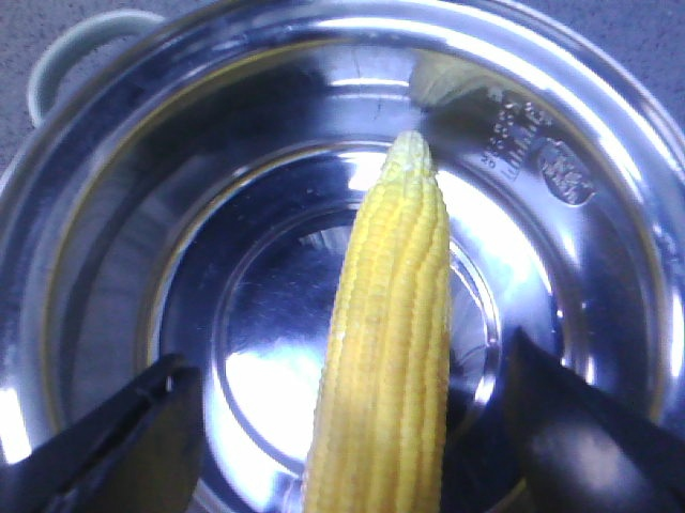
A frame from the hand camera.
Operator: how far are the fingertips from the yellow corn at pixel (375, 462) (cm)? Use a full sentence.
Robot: Right now, the yellow corn at pixel (375, 462) is 3.3 cm from the gripper tips.
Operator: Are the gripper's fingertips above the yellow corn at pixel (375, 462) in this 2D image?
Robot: Yes.
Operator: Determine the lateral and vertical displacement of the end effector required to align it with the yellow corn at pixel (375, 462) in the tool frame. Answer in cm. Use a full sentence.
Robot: To center the yellow corn at pixel (375, 462) on the tool axis, the gripper moves 0.6 cm to the right and 3.0 cm down.
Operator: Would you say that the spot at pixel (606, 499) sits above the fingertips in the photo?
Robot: No.
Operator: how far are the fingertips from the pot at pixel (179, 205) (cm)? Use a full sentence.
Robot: Right now, the pot at pixel (179, 205) is 14.3 cm from the gripper tips.
